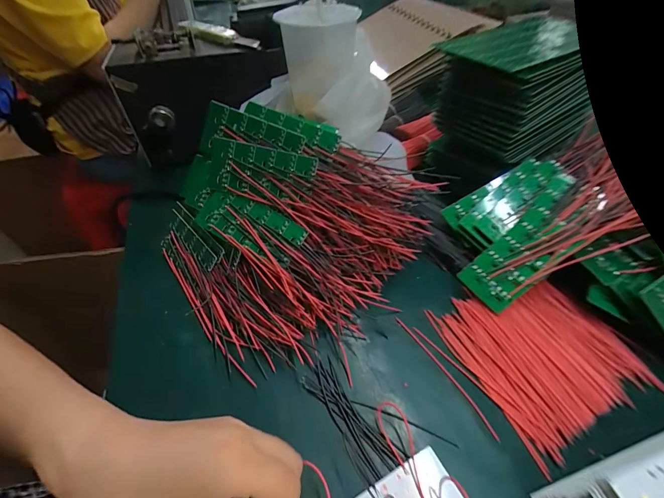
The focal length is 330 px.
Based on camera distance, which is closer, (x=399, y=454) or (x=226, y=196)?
(x=399, y=454)

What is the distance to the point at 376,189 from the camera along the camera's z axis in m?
0.301

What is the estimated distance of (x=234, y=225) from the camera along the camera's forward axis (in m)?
0.306

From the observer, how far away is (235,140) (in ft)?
1.009

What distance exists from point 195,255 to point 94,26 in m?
0.582

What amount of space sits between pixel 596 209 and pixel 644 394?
0.148m

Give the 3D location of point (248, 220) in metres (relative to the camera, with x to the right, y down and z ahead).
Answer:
(-0.077, -0.027, 0.305)

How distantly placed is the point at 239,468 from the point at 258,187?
22.0cm

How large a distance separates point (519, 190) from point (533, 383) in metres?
0.181

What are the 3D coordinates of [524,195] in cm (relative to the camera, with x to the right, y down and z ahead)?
(18.9, -5.3, 32.1)

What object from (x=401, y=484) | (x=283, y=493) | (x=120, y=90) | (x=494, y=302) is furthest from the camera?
(x=120, y=90)

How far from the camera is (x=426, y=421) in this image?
240 millimetres

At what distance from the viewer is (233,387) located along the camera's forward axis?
0.855 feet

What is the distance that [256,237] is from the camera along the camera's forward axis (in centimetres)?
29.9

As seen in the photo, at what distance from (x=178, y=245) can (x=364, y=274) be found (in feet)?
0.646

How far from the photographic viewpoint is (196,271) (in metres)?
0.321

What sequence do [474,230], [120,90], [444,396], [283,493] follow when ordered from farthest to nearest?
1. [120,90]
2. [474,230]
3. [444,396]
4. [283,493]

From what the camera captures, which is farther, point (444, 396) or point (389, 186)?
point (389, 186)

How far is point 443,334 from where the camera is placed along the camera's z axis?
28.9 centimetres

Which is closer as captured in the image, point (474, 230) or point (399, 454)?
point (399, 454)

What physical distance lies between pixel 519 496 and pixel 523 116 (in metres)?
0.313

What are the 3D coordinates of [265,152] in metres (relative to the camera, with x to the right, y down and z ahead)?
(-0.061, -0.089, 0.302)

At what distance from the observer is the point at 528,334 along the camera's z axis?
276 millimetres
